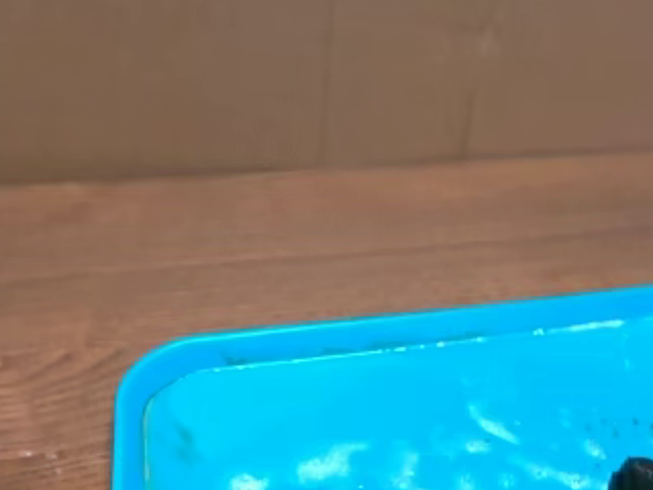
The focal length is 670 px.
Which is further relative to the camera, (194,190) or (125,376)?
(194,190)

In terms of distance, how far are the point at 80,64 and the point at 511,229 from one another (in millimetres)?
377

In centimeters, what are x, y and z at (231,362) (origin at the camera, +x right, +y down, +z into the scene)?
(-5.4, 6.6, 37.0)

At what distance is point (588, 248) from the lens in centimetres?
51.8

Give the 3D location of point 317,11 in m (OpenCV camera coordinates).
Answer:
(-0.009, -0.197, 0.561)

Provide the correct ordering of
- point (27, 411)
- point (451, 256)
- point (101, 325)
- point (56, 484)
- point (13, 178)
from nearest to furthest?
point (56, 484), point (27, 411), point (101, 325), point (451, 256), point (13, 178)

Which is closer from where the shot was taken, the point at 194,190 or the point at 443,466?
the point at 443,466

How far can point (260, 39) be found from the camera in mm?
562

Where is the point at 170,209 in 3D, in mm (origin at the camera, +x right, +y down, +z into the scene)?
(-131, -30, 548)

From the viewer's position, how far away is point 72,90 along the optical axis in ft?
1.807

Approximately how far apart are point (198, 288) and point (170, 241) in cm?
7.2

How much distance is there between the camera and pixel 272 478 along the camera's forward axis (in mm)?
303

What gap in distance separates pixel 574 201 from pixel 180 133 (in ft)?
1.152

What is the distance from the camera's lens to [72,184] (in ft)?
1.910

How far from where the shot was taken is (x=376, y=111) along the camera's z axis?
24.43 inches

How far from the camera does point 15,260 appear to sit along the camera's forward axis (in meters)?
0.466

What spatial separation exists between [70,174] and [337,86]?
0.833 feet

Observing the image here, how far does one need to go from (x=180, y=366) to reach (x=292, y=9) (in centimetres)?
33.3

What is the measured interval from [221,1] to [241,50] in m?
0.043

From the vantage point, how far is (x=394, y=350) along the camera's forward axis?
1.282 ft

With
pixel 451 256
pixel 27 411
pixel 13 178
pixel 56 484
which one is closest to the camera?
pixel 56 484

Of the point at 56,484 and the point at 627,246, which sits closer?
the point at 56,484

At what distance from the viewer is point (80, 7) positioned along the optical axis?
1.702 feet
